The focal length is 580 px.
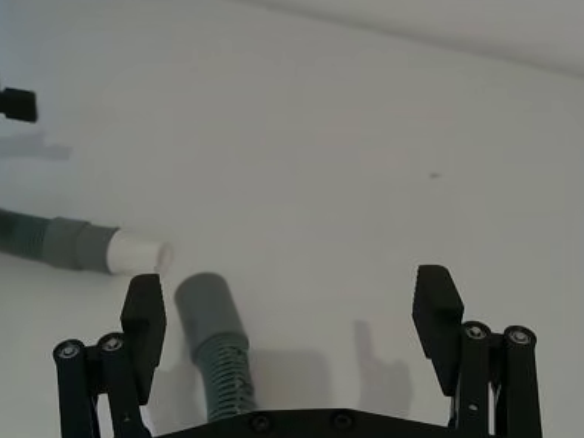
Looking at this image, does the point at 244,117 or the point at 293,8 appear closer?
the point at 244,117

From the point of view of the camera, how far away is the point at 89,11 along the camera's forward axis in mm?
546

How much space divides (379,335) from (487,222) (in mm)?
103

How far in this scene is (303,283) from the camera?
0.980 ft

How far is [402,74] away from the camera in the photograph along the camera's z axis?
449mm

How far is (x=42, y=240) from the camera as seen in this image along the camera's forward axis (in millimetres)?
295

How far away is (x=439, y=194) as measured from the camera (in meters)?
0.347

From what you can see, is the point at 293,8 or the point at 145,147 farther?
the point at 293,8

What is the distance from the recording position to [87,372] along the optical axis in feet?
0.470

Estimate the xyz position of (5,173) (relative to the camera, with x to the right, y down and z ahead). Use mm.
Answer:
(-187, -29, 370)

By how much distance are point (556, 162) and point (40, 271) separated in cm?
31.7

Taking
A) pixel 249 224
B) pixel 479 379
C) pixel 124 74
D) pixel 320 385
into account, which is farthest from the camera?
pixel 124 74

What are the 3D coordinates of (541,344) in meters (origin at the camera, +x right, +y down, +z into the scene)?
(0.117, 0.059, 0.276)

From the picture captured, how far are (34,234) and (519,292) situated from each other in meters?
0.250

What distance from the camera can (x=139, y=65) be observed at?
462 mm

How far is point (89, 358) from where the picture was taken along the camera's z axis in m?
0.145

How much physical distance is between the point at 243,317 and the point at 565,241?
18.2 cm

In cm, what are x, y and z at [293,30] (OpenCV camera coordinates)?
(0.1, -16.1, 49.7)

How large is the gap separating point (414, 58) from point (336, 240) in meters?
0.219

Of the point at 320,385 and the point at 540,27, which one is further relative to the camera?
the point at 540,27

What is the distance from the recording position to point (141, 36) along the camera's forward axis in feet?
1.643

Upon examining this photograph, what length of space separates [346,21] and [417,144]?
0.677ft

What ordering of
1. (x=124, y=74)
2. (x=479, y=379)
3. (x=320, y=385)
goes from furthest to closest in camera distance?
1. (x=124, y=74)
2. (x=320, y=385)
3. (x=479, y=379)
